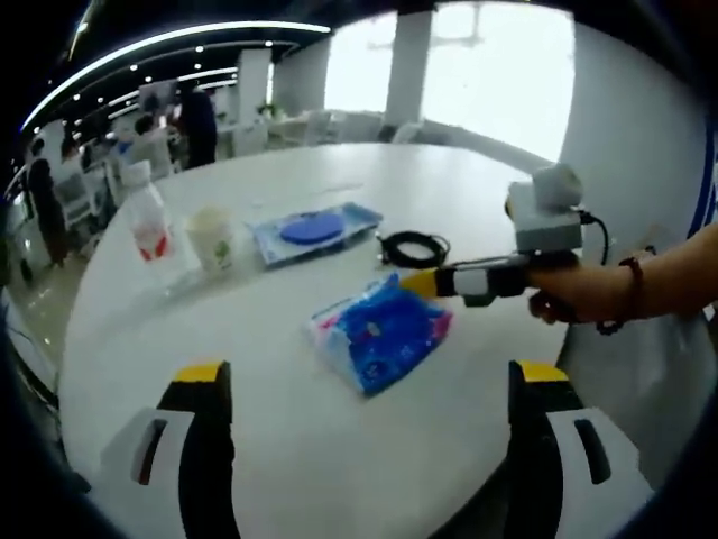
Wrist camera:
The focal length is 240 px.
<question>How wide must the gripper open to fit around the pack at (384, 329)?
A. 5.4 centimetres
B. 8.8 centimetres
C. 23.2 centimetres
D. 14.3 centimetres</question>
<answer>B. 8.8 centimetres</answer>
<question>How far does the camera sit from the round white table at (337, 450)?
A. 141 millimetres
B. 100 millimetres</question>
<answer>A. 141 millimetres</answer>
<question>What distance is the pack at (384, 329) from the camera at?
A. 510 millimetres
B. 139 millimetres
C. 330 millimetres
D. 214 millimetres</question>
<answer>D. 214 millimetres</answer>
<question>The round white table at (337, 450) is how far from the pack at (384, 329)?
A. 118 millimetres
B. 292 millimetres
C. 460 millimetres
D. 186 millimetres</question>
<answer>A. 118 millimetres</answer>
